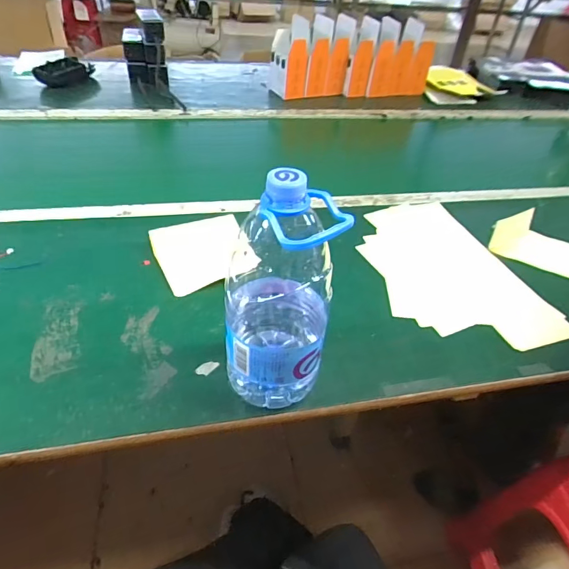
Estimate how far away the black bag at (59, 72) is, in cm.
116.1
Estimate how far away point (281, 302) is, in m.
0.357
